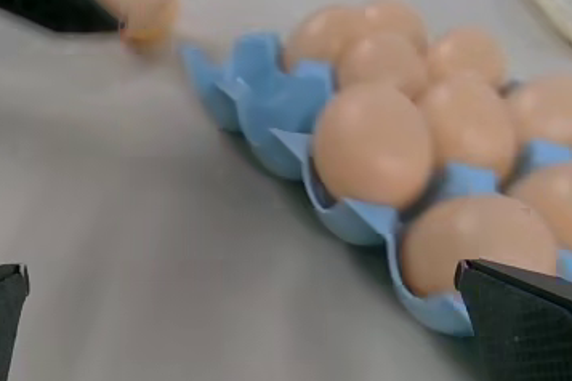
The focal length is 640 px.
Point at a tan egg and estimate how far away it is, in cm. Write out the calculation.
Pixel: (370, 144)
Opposite edges: (316, 130), (432, 152)
Span in pixels = √((432 − 316)² + (152 − 130)²) = 118 px
Actual span ≈ 4.1 cm
Depth = focal length × actual span ÷ span in pixels = 640 × 4.1 ÷ 118 = 22.2 cm
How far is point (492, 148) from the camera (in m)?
0.24
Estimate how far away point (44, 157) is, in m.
0.27
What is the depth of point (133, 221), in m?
0.24
